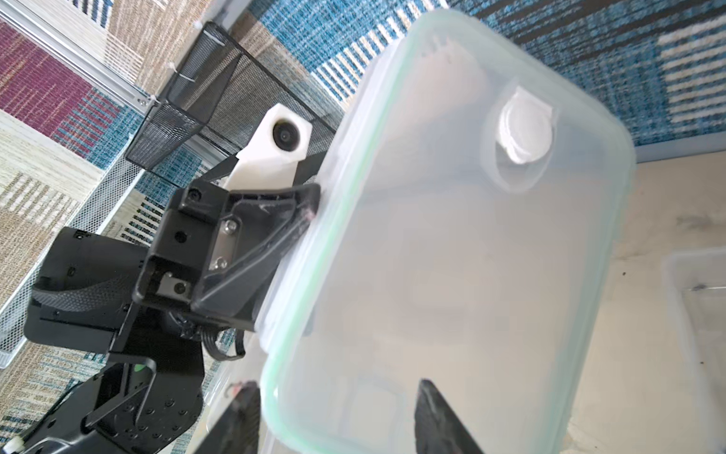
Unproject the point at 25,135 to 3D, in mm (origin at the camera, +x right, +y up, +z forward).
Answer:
(-637, 160, 547)

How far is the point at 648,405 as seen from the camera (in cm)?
27.8

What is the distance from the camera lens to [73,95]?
59.8 cm

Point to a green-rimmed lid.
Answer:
(454, 257)

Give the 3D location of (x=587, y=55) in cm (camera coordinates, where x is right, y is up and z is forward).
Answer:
(22.3, 16.0, 33.6)

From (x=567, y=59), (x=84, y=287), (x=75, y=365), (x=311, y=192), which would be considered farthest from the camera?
(x=75, y=365)

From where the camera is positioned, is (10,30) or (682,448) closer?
(682,448)

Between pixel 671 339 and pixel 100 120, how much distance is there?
3.053 feet

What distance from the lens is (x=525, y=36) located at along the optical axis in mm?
340

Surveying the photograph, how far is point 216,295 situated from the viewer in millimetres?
163

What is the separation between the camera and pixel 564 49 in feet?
1.108

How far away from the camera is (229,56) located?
424 millimetres

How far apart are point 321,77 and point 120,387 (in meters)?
0.424

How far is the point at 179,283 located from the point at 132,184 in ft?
1.775

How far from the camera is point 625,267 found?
330 mm

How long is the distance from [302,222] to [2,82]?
2.542ft

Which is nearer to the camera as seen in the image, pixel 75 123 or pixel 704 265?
pixel 704 265

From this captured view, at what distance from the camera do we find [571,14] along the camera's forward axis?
31.0 centimetres
